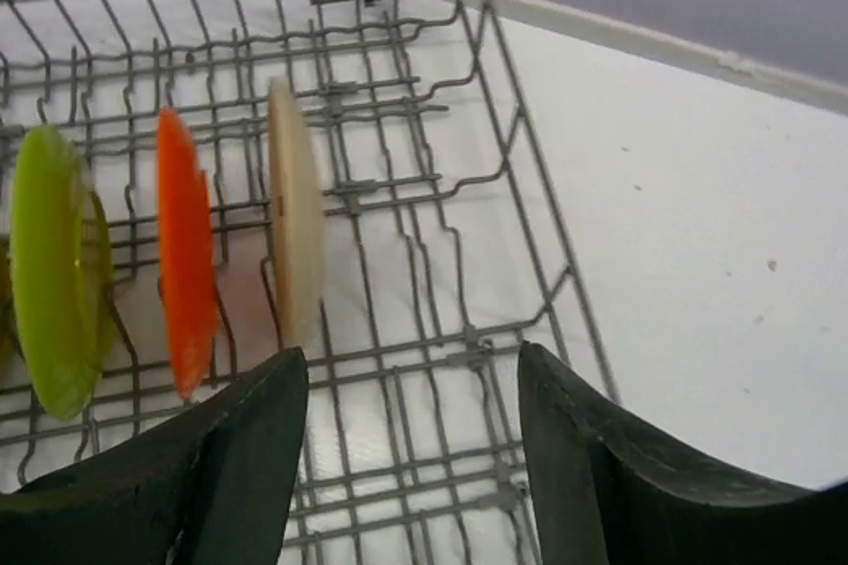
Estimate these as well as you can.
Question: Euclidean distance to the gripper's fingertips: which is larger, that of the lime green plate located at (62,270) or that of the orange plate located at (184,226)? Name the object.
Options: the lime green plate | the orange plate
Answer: the lime green plate

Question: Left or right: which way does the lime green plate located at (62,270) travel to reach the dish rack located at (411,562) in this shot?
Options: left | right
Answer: right

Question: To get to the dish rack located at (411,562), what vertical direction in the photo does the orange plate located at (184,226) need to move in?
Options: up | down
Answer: down

